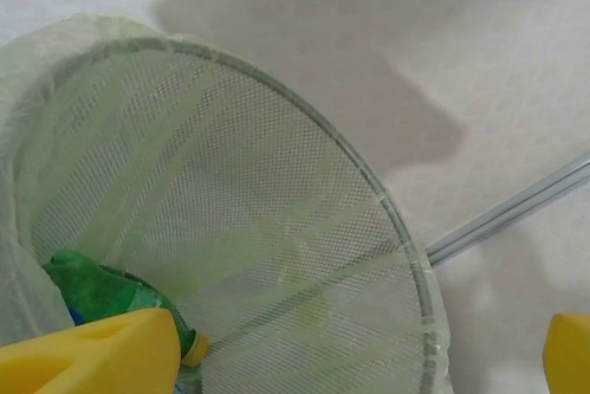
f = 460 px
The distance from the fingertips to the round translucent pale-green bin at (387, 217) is 26.2cm.
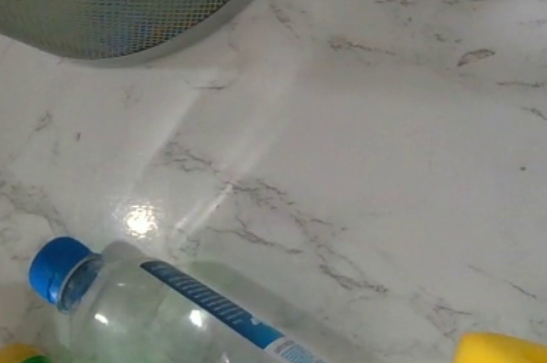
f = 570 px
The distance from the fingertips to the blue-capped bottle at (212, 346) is 13.2cm.
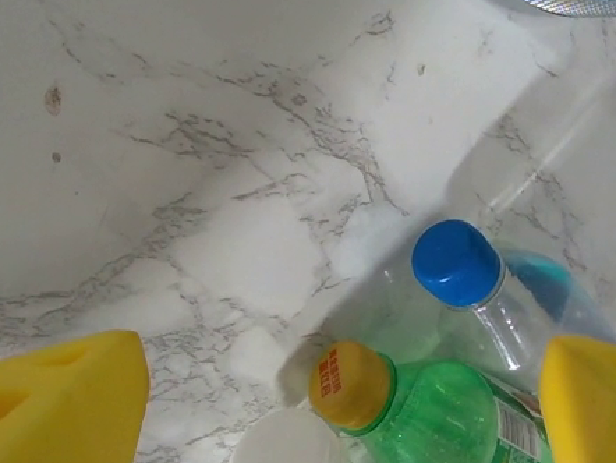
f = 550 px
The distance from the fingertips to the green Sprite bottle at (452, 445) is 13.3cm.
